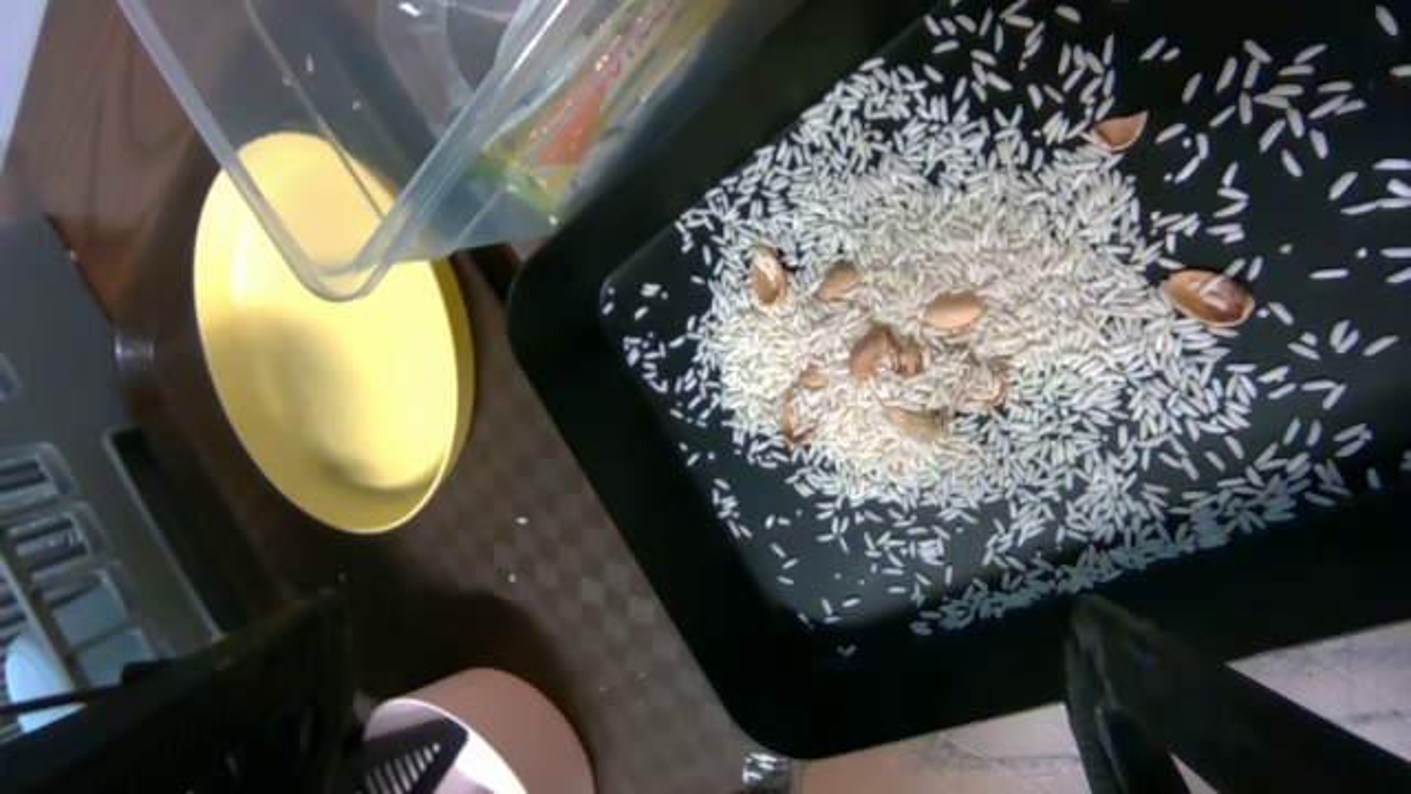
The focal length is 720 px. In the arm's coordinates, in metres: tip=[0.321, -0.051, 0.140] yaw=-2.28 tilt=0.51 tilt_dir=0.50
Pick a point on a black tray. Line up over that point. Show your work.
Black tray: pixel (1301, 583)
Going straight down, the gripper lands at: (919, 401)
Error right in the image ≈ 0.098 m
Error up in the image ≈ -0.032 m
Image right, in the arm's axes = (cos(yaw), sin(yaw)) = (cos(-2.28), sin(-2.28)) = (-0.651, -0.759)
Image up, in the arm's axes = (-sin(yaw), cos(yaw)) = (0.759, -0.651)
Move = error right × image right + error up × image up = 0.098 × (-0.651, -0.759) + (-0.032) × (0.759, -0.651) = (-0.088, -0.054) m
Target = tip + move = (0.321, -0.051) + (-0.088, -0.054) = (0.233, -0.105) m
Distance to move = √((-0.088)² + (-0.054)²) = 0.103 m
Lined up before the move (within 0.02 m)? 0.103 ≥ 0.02, so no
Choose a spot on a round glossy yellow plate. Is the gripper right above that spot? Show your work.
Round glossy yellow plate: pixel (345, 376)
Going straight down, the gripper lands at: (919, 401)
Error right in the image ≈ -0.275 m
Error up in the image ≈ -0.024 m, ignoring height (the point only appears above the landing spot because of the viewpoint)
Image right, in the arm's axes = (cos(yaw), sin(yaw)) = (cos(-2.28), sin(-2.28)) = (-0.651, -0.759)
Image up, in the arm's axes = (-sin(yaw), cos(yaw)) = (0.759, -0.651)
Move = error right × image right + error up × image up = -0.275 × (-0.651, -0.759) + (-0.024) × (0.759, -0.651) = (0.161, 0.224) m
Target = tip + move = (0.321, -0.051) + (0.161, 0.224) = (0.482, 0.173) m
Distance to move = √(0.161² + 0.224²) = 0.276 m
Lined up (within 0.02 m)? 0.276 ≥ 0.02, so no
